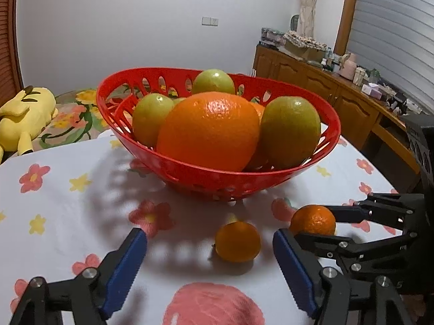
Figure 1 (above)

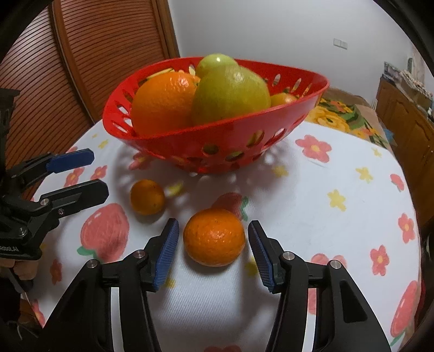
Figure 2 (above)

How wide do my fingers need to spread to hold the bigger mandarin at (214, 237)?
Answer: 44 mm
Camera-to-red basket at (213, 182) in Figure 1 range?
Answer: 131 mm
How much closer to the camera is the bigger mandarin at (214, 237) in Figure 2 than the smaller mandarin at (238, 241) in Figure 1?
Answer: 47 mm
